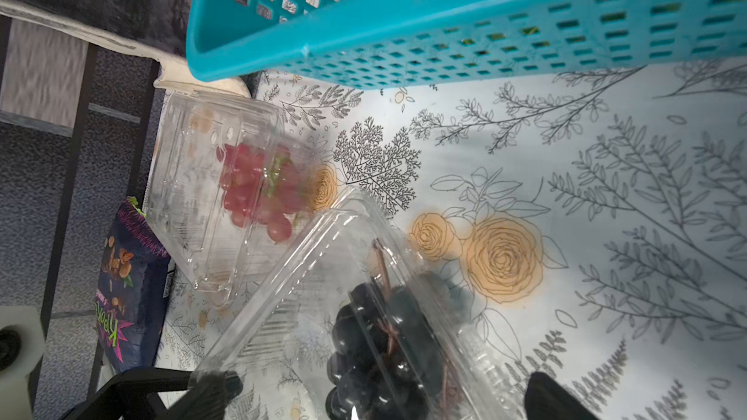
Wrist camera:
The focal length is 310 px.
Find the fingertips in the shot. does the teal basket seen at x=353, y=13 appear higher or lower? higher
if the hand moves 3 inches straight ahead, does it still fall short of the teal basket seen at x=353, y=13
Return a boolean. false
